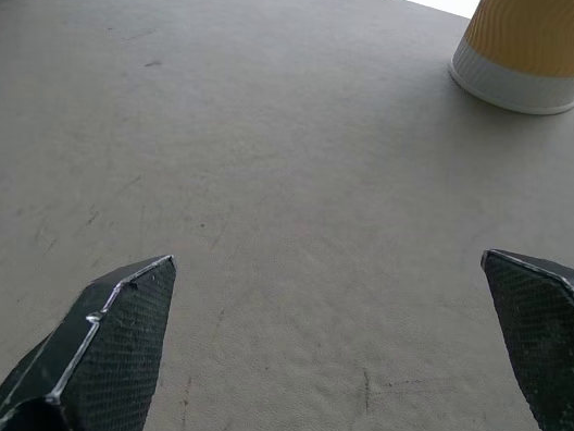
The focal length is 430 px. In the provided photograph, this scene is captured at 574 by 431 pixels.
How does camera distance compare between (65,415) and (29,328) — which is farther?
(29,328)

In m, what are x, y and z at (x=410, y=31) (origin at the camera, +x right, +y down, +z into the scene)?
(0.082, -0.123, 0.284)

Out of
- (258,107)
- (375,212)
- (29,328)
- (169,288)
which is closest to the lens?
(169,288)

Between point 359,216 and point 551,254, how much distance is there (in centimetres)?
7.4

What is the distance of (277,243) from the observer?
0.163 m

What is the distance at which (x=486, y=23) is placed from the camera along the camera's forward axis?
0.225 meters

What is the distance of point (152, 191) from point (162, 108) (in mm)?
60

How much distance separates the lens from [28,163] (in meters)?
0.191

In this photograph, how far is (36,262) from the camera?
15.5cm

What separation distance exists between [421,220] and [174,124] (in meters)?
0.126

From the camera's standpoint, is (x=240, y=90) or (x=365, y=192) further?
(x=240, y=90)

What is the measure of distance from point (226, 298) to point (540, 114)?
0.188 metres

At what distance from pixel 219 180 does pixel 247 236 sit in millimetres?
34

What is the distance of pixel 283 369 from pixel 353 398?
0.074 ft

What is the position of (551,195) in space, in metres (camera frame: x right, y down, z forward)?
(0.114, -0.009, 0.182)

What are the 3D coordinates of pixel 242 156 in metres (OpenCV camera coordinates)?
(-0.020, -0.027, 0.197)

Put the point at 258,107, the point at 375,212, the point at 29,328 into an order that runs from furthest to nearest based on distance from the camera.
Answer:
1. the point at 258,107
2. the point at 375,212
3. the point at 29,328

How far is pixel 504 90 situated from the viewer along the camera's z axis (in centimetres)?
22.5

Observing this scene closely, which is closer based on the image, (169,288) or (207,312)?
(169,288)

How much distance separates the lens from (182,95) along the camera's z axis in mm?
228

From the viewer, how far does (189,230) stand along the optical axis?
0.167m

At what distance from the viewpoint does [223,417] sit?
12.0cm

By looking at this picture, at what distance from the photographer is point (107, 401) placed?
0.065 metres
